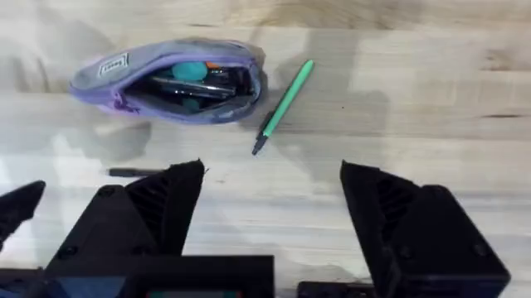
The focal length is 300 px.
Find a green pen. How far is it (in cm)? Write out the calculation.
Pixel: (285, 104)
Edge pixels: (253, 148), (311, 60)
Span in the image = sqrt((311 - 253)^2 + (148 - 60)^2) = 105 px
Actual span: about 13.8 cm
Distance from the camera = focal length * actual span / span in the image = 300 * 13.8 / 105 = 39.4 cm
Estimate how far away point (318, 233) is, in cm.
46.0
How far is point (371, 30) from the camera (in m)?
0.37
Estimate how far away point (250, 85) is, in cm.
35.3
